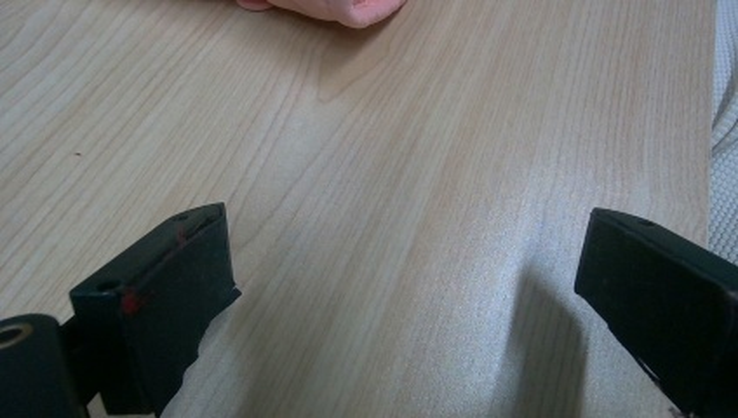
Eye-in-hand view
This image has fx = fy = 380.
how far away is the surface at <305, 140> from the camera in this shot
[inches] Digits only.

5

What depth does the camera see the surface at <392, 26> at, in inches? Digits only.

6

Say which is nearer to the lens: the surface at <542, 49> or the surface at <460, 397>.

surface at <460, 397>

If you measured from the camera, would the surface at <258, 60> or the surface at <378, 338> be closer?

surface at <378, 338>

Checking: how far is the surface at <378, 338> from the surface at <392, 26>, in inches? Digits only.

5

how far away is the surface at <476, 235> from the camera in this shot
[inches] Digits only.

4

